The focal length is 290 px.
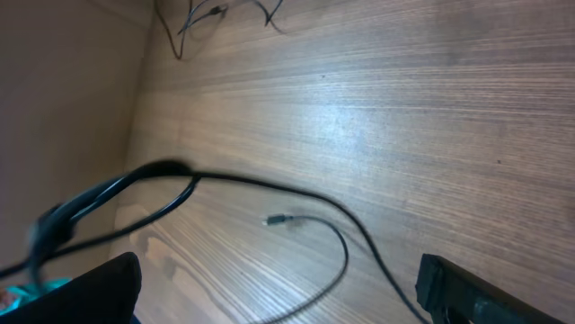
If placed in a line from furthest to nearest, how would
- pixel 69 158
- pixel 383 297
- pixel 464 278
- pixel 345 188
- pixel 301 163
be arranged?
1. pixel 69 158
2. pixel 301 163
3. pixel 345 188
4. pixel 383 297
5. pixel 464 278

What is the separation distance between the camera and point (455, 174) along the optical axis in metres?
0.276

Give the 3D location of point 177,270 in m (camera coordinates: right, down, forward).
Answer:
(-0.208, 0.212, 0.565)

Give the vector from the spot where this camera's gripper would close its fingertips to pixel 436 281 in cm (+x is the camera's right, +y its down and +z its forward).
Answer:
(4.6, 0.1, -0.8)

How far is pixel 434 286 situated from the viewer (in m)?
0.087

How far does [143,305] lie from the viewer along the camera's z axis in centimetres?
64.0

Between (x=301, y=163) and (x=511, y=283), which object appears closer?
(x=511, y=283)

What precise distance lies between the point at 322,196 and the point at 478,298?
0.983 feet

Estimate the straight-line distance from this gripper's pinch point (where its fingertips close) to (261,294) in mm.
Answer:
359

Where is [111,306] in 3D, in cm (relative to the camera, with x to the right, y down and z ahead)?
(-4.7, 4.0, 7.9)

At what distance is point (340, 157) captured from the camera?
356 millimetres

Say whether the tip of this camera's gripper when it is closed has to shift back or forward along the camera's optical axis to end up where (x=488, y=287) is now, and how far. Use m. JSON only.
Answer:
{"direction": "back", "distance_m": 0.025}

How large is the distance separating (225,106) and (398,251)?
0.363m

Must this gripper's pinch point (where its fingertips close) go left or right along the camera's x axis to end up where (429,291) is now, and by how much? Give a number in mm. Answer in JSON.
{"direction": "right", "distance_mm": 45}

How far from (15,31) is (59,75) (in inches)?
3.94

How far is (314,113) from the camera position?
15.32 inches

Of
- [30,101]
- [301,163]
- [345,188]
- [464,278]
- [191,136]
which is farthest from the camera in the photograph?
[30,101]

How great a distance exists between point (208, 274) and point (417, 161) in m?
0.386

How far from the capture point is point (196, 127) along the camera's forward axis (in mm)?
568

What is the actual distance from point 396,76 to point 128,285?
31.9 centimetres

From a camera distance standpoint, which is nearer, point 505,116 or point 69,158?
point 505,116

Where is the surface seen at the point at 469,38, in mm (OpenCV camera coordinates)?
(179, -119, 279)

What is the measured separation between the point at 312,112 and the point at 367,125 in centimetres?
8.3

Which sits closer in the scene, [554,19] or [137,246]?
[554,19]

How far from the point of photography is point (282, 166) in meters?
0.415

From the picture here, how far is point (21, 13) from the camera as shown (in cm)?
58.6

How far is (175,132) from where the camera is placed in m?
0.617
